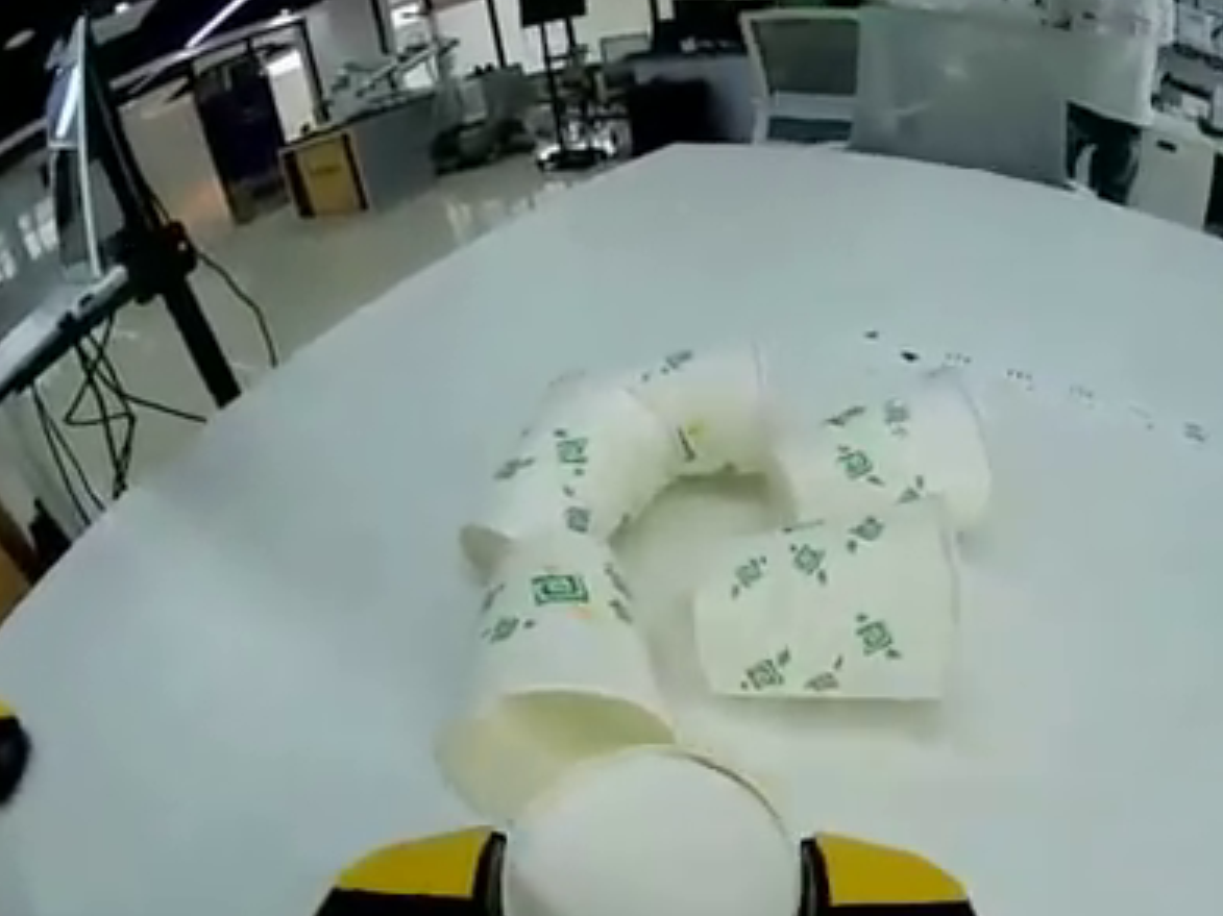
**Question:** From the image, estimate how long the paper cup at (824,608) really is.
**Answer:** 8.3 centimeters

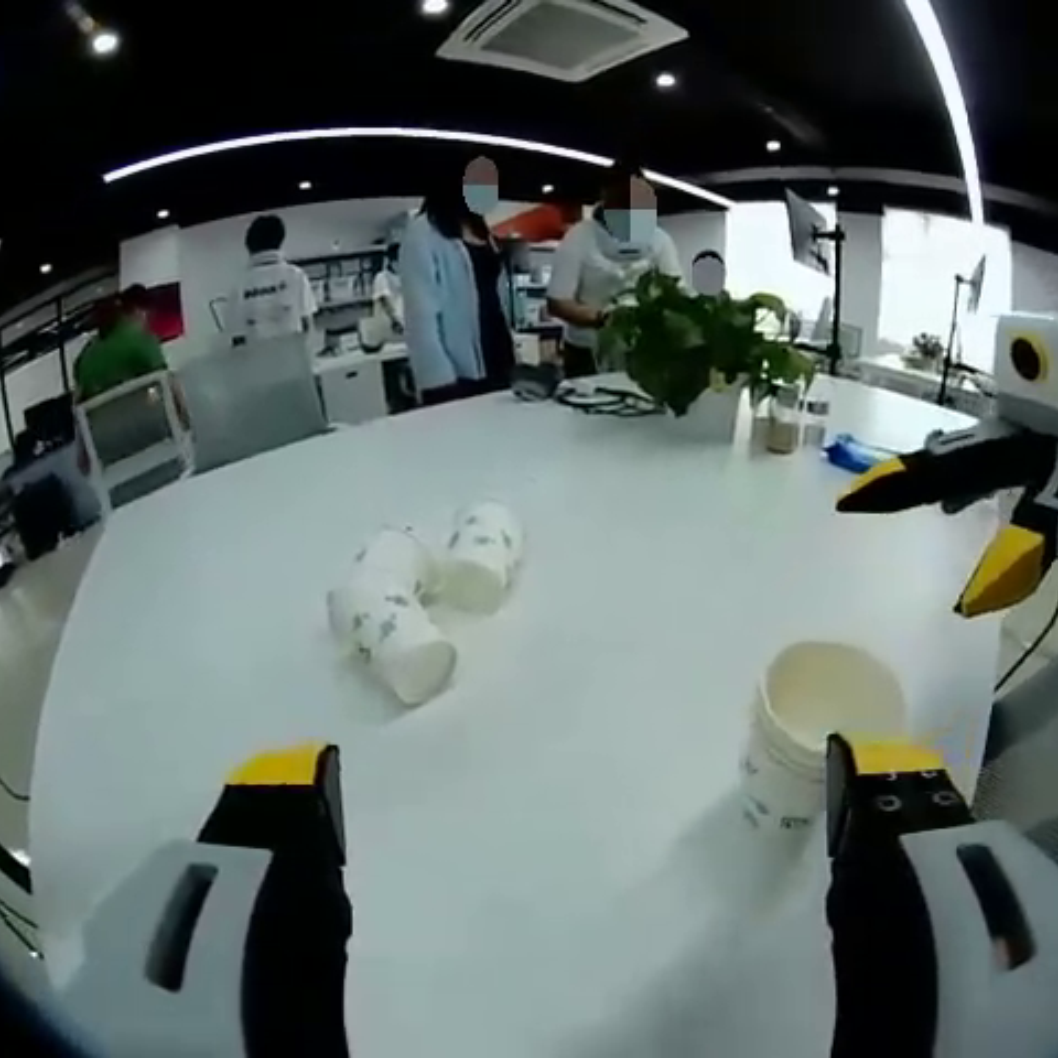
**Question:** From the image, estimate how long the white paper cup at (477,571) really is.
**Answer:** 9.9 centimeters

